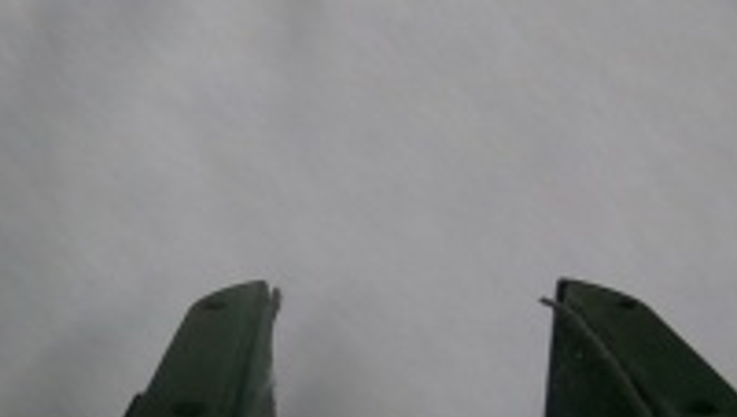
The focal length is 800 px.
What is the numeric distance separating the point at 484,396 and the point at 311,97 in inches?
3.47

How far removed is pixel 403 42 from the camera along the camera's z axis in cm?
23.4

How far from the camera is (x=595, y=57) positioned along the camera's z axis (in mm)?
257

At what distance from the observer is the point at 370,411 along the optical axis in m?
0.16

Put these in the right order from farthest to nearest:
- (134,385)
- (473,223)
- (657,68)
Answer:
(657,68)
(473,223)
(134,385)

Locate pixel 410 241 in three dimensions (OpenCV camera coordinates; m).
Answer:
(0.010, 0.008, 0.188)

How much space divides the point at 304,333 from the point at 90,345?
0.04 metres

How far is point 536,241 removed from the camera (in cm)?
20.0

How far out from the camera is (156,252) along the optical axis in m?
0.17

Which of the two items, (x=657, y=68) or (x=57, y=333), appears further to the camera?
(x=657, y=68)

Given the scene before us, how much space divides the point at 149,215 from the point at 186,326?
0.281 ft

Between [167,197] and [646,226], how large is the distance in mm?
124

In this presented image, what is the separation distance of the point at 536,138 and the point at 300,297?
0.09 meters

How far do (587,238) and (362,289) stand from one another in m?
0.07

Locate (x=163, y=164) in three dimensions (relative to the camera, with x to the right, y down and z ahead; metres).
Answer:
(-0.046, -0.010, 0.179)

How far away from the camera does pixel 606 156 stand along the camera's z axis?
0.23m

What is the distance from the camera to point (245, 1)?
0.722ft

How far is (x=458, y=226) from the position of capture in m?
0.20

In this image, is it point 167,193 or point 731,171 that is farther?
point 731,171

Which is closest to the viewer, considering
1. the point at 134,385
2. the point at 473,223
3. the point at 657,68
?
the point at 134,385

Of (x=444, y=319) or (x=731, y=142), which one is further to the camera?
(x=731, y=142)

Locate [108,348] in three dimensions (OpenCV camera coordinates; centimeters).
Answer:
(-4.8, 2.6, 14.4)

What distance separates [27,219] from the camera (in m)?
0.16
